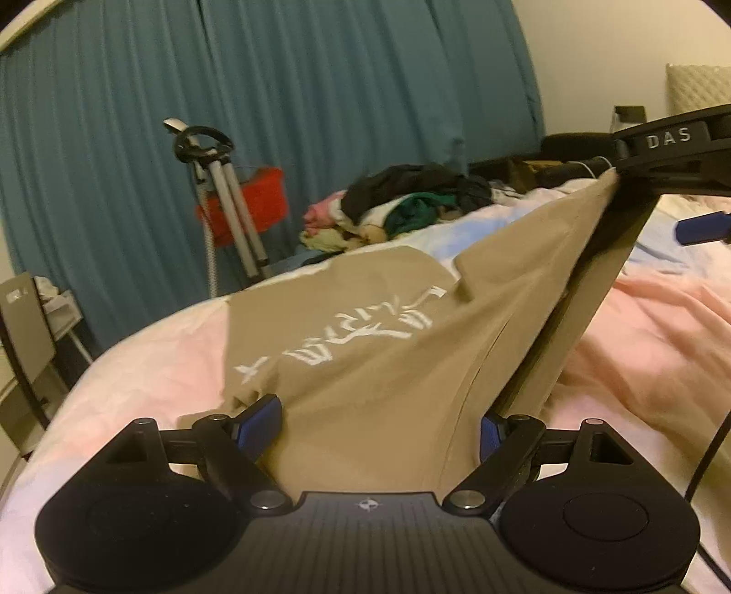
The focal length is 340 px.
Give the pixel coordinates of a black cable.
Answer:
(707, 457)

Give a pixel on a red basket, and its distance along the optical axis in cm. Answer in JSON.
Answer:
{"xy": [256, 205], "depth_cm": 110.9}

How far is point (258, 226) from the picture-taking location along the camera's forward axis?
114.5 centimetres

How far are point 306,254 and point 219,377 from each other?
1007mm

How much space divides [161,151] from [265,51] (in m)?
0.653

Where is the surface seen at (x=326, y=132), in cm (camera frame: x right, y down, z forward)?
(-19.6, -83.4, 136.0)

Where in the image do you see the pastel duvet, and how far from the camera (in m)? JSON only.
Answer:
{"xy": [662, 343], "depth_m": 0.202}

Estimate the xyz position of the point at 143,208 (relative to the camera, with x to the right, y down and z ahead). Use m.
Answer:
(-1.068, -0.521, 1.290)

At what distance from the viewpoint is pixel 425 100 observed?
52.48 inches

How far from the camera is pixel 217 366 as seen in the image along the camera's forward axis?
1.195 ft

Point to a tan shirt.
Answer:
(365, 347)

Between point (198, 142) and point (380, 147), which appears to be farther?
point (380, 147)

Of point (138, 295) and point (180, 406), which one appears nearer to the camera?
point (180, 406)

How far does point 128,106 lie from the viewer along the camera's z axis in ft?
3.500

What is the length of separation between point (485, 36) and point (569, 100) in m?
0.558

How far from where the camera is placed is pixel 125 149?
3.779 feet

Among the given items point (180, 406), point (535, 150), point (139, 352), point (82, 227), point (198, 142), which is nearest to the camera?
point (180, 406)

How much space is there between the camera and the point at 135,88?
1.036 m

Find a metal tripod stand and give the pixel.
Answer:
(237, 217)

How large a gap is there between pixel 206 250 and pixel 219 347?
48.81 inches

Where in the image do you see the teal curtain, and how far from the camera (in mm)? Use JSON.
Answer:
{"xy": [319, 92], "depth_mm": 1276}

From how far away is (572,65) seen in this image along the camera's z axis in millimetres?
1154

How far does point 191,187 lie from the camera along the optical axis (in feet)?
4.316
